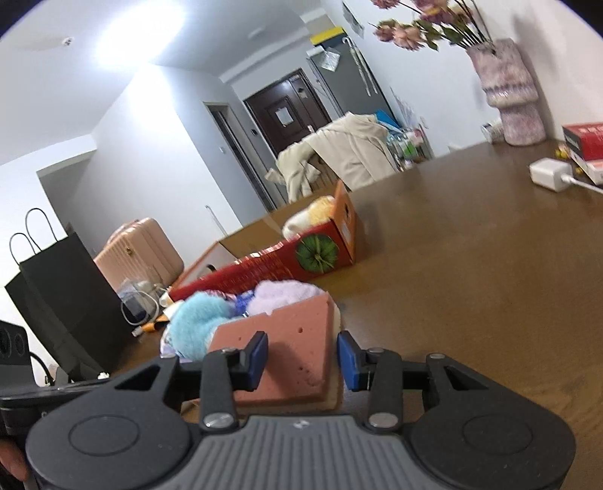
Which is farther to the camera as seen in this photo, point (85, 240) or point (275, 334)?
point (85, 240)

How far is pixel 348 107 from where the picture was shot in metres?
2.596

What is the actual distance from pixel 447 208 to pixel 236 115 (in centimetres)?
442.8

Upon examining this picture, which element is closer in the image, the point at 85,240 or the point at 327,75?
the point at 327,75

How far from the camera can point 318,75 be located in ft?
8.055

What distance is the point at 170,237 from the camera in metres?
3.187

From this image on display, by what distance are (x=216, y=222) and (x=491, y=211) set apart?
302.2cm

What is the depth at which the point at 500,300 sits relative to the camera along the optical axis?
188 millimetres

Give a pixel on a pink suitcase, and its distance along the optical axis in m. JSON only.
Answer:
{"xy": [139, 252], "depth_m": 0.704}

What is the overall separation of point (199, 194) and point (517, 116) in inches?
117.92

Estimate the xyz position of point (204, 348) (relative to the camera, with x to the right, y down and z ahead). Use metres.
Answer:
(-0.110, 0.084, 0.290)

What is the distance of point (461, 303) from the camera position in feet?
0.698

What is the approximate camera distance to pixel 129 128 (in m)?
2.528

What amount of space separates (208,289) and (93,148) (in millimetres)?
3822

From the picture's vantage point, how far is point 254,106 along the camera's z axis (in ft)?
13.827

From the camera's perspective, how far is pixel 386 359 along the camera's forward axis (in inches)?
3.54

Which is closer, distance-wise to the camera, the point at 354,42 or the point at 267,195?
the point at 354,42

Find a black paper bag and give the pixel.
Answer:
(56,301)

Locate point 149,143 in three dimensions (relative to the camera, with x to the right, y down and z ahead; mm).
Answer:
(-1766, -1477, 2611)
